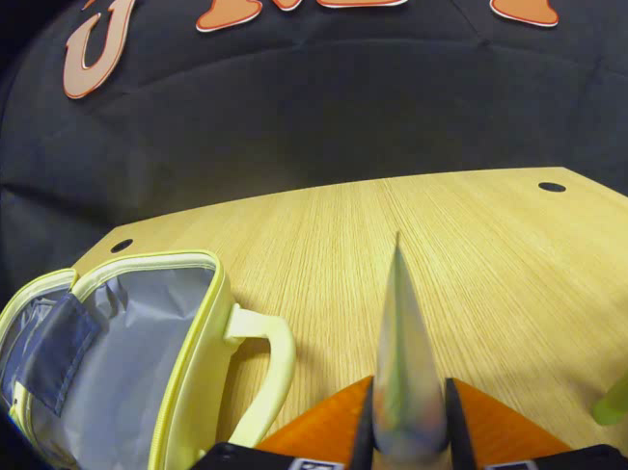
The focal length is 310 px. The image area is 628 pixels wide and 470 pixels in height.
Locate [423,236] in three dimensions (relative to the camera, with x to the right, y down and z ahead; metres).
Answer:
(0.140, 0.001, 0.380)

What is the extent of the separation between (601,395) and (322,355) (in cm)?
22.4

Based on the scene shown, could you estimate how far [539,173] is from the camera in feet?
1.746

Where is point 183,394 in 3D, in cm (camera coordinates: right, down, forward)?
(-8.0, 9.3, 13.9)

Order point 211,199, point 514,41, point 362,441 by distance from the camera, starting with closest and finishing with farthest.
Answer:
point 362,441, point 514,41, point 211,199

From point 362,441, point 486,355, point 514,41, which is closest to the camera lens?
point 362,441

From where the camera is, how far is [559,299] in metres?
0.217

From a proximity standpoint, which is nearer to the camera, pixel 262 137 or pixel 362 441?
pixel 362 441

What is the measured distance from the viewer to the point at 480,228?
1.210 ft

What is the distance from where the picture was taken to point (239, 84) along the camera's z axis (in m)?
0.510

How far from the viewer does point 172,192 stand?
25.64 inches

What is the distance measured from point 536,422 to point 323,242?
34.4cm

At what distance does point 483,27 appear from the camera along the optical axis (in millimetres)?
395

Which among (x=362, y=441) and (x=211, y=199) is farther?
(x=211, y=199)

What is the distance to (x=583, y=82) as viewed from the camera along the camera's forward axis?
41.6 cm

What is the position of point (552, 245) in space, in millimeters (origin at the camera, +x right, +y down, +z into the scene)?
(290, 11, 297)

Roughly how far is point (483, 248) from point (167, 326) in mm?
379

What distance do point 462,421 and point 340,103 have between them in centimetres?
57.4

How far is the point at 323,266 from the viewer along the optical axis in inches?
14.34

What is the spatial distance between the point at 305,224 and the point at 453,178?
0.323 meters

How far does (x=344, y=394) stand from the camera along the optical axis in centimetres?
11.8

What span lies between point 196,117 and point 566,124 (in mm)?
800

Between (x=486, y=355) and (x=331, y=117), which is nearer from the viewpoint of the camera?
(x=486, y=355)
